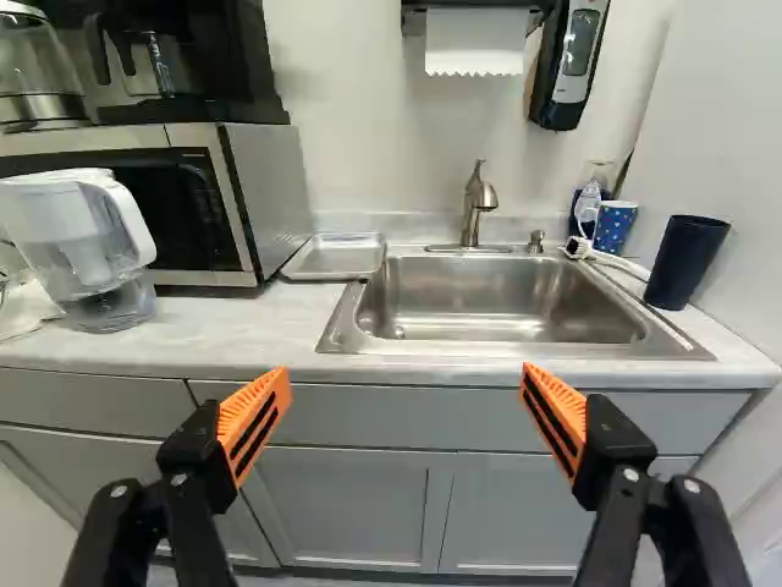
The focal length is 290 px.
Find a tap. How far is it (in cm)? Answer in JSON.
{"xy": [479, 192], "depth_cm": 63.9}
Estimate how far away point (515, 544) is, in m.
0.707
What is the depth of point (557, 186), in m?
0.883
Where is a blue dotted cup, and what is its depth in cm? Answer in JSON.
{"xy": [617, 214], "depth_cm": 73.9}
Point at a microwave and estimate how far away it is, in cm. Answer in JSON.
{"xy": [218, 190], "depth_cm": 51.3}
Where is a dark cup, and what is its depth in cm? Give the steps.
Position in the image: (693, 239)
Endpoints: (669, 310), (702, 216)
Apparent size = sqrt((702 - 669)**2 + (310 - 216)**2) = 100 px
Actual size ~ 18.4 cm
Depth = focal length * actual size / apparent size = 290 * 18.4 / 100 = 53.4 cm
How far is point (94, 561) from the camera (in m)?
0.077
